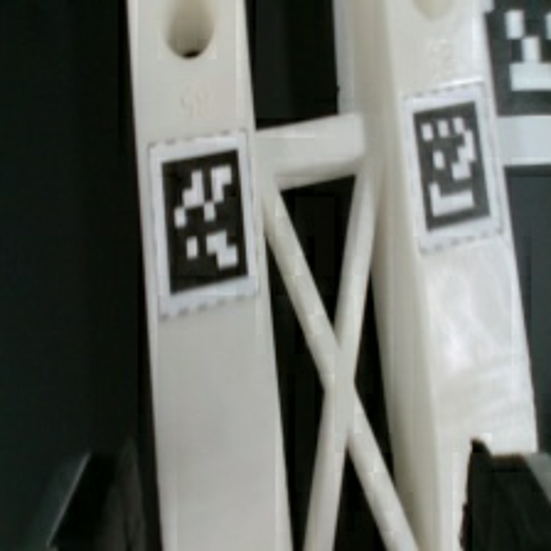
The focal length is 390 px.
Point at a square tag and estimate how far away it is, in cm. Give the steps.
Position in the image: (205, 247)
Endpoints: (157, 228), (252, 221)
Size in the image = sqrt((252 - 157)**2 + (228 - 221)**2) = 95 px
Real size ~ 2.3 cm
Distance from the camera = focal length * real size / size in the image = 390 * 2.3 / 95 = 9.4 cm
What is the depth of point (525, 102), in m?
0.153
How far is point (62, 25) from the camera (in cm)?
13.0
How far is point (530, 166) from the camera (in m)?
0.150
